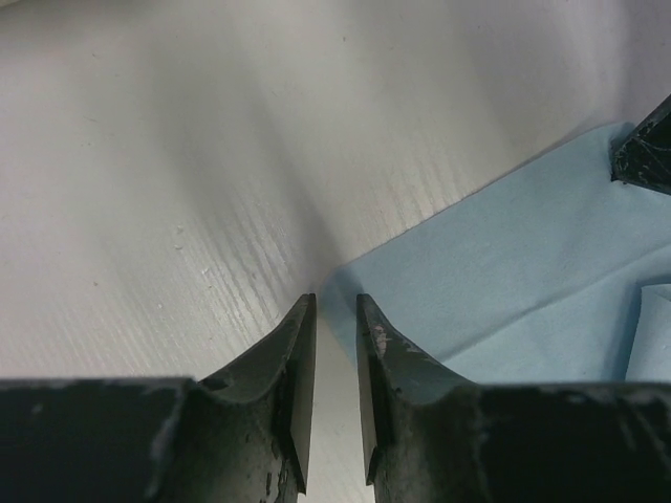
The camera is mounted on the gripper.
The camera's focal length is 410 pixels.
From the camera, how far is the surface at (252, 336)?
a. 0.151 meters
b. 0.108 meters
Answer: a
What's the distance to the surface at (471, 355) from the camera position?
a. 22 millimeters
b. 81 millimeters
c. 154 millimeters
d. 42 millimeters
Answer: c
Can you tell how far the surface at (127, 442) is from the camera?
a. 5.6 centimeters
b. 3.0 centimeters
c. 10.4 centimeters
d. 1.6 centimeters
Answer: b
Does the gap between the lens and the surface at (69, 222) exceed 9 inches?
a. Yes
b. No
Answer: b
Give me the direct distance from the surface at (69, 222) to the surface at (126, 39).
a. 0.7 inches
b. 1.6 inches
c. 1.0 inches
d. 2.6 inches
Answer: d
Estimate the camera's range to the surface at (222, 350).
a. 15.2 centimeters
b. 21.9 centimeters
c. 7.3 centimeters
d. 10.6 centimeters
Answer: a
